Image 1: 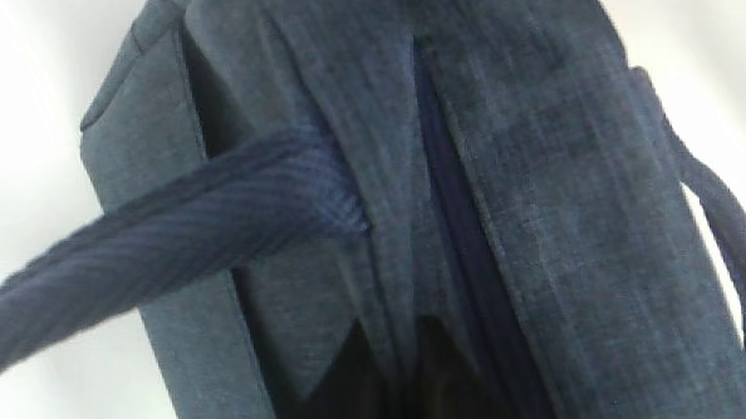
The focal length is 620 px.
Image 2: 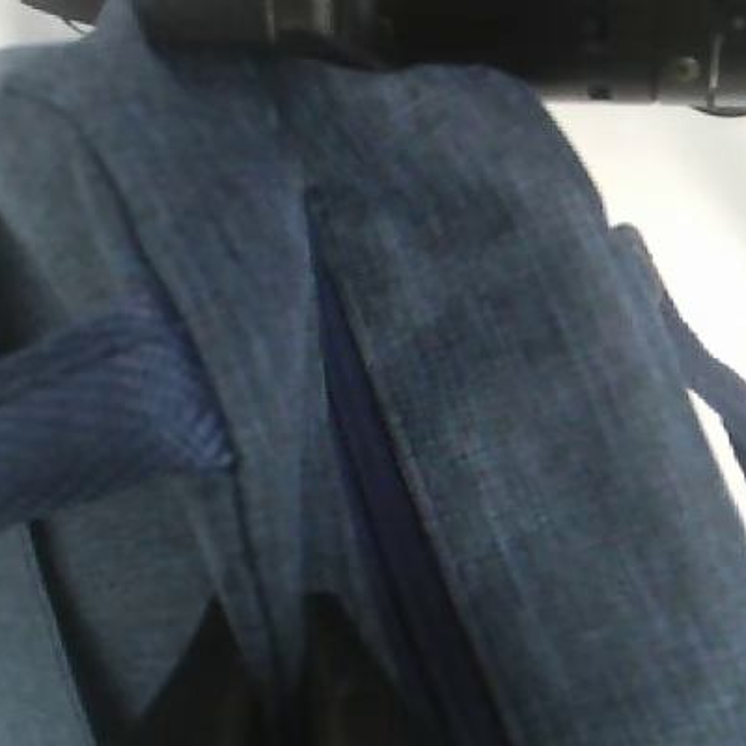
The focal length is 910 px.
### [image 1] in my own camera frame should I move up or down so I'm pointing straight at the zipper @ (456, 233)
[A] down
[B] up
[B] up

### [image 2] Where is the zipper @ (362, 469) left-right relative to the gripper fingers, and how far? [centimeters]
right by 0.9 cm

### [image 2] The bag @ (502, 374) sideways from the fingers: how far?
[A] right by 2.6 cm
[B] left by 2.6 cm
[A] right by 2.6 cm

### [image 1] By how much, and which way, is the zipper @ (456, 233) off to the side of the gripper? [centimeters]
right by 1.0 cm

